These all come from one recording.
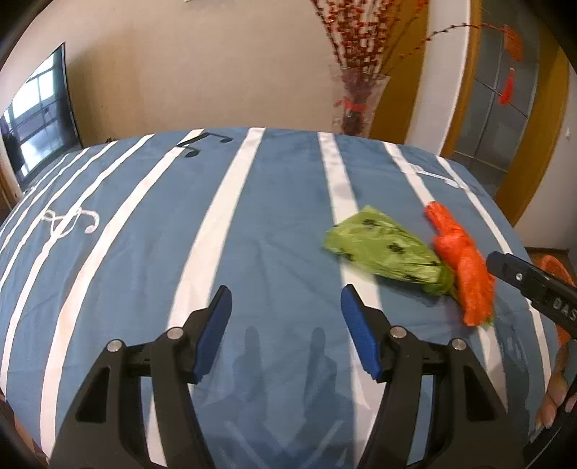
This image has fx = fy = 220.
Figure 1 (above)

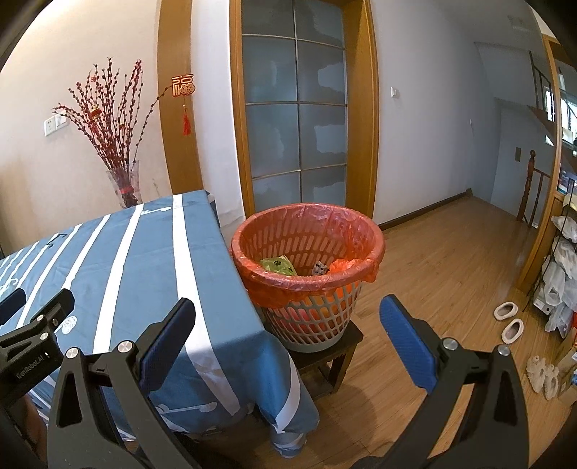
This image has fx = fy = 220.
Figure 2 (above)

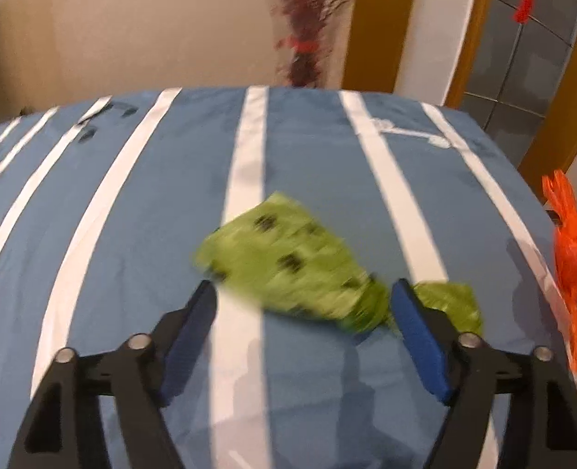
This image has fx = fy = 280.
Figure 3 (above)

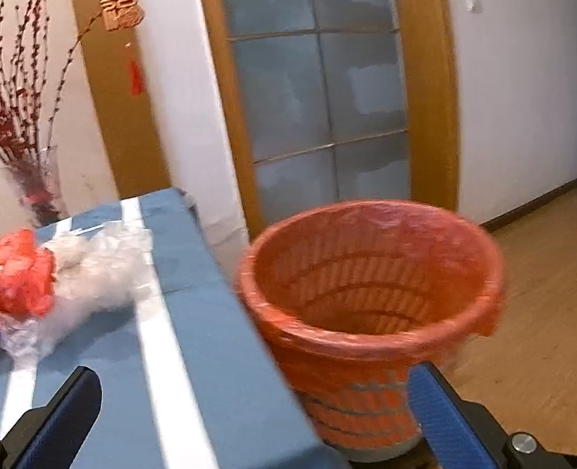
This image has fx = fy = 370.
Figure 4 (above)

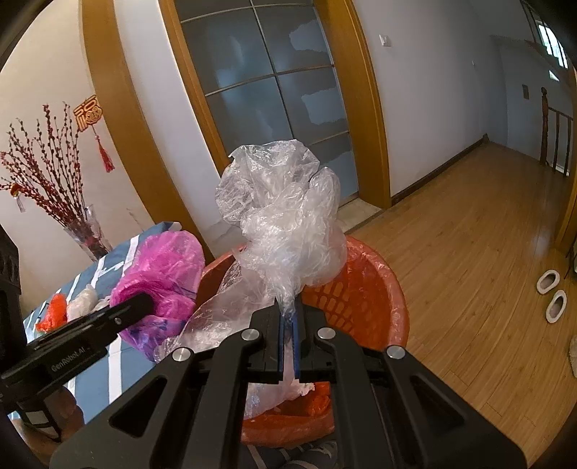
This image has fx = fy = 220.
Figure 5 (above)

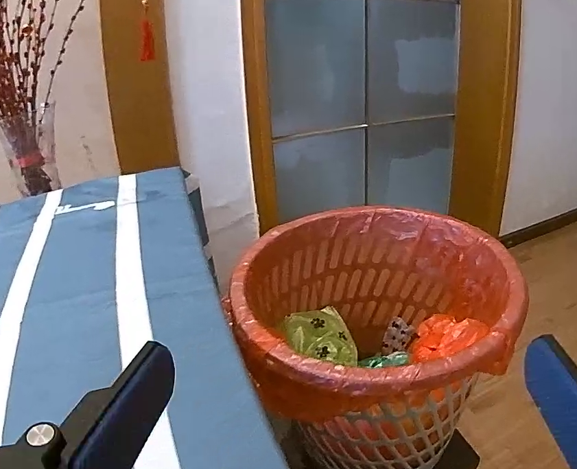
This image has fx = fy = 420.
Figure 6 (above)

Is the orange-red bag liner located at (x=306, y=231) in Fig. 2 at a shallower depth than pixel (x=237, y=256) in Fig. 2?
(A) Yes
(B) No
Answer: (B)
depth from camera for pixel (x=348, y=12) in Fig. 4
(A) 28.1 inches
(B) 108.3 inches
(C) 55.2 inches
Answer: (C)
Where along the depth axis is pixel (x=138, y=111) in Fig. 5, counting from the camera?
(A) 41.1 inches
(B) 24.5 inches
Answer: (B)
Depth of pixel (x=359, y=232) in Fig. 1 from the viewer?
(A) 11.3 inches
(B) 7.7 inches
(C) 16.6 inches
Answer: (B)
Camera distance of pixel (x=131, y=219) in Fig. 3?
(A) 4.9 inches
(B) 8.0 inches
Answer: (B)
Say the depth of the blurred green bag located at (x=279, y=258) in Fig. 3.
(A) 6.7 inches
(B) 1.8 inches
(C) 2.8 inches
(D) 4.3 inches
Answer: (A)
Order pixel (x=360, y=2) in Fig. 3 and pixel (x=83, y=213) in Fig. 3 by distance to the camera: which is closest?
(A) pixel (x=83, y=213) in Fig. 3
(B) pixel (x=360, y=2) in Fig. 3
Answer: (A)
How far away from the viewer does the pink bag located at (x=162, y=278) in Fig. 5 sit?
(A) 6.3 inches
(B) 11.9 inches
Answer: (A)
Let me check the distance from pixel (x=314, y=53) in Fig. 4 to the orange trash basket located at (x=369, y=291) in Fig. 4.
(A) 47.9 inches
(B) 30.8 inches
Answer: (A)
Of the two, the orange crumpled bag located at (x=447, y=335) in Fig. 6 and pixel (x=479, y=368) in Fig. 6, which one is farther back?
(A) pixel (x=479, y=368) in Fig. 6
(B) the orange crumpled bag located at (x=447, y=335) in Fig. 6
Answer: (B)
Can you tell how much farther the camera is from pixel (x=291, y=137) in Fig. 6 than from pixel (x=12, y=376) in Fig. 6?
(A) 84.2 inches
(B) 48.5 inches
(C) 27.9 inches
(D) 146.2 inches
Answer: (B)
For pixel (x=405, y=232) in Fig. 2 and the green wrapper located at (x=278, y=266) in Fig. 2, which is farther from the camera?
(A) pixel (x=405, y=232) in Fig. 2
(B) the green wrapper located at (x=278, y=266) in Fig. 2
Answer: (A)
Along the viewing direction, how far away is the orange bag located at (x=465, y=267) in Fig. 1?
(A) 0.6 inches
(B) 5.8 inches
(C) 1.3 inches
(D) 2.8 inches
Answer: (B)
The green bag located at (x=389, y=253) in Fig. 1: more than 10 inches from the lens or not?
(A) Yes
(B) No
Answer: (B)
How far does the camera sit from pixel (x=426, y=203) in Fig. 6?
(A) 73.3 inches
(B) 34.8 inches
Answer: (A)
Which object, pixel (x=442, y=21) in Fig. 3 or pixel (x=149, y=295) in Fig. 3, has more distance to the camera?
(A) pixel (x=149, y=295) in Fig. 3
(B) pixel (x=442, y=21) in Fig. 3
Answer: (B)
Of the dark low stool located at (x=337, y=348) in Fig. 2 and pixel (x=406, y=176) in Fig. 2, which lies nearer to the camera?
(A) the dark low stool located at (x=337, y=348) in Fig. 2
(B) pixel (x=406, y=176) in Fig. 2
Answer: (A)
